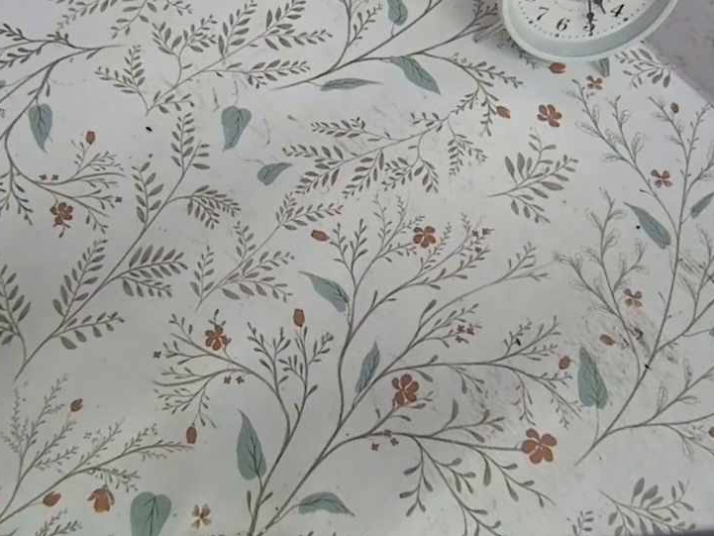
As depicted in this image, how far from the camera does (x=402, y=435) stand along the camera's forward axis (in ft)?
1.133

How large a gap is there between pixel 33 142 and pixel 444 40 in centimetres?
27.0

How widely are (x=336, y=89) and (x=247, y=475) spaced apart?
0.755 feet

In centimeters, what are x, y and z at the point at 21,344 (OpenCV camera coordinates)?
(-17.4, 3.7, 32.3)

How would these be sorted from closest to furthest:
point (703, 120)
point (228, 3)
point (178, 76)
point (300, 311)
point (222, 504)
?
point (222, 504), point (300, 311), point (178, 76), point (228, 3), point (703, 120)

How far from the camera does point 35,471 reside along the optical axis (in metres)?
0.302

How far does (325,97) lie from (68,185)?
0.164 m

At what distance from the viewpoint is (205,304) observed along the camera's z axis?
1.153 feet

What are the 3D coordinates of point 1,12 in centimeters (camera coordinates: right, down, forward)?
(-22.7, -15.2, 40.1)

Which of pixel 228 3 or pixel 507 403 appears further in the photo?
pixel 228 3

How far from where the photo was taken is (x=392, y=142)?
417 mm

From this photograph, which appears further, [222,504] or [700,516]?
[700,516]

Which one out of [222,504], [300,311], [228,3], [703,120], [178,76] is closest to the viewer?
[222,504]

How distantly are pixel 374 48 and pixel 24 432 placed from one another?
30.4 cm

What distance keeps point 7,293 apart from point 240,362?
128 mm

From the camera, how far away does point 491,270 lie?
15.51 inches

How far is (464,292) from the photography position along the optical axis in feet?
1.263

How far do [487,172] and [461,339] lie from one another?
10.5 centimetres

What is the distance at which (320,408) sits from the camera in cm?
34.2

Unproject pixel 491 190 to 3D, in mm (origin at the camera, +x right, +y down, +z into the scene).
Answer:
(78, -44, 416)

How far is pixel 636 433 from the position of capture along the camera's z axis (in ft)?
1.219

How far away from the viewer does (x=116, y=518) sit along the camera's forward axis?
301 millimetres
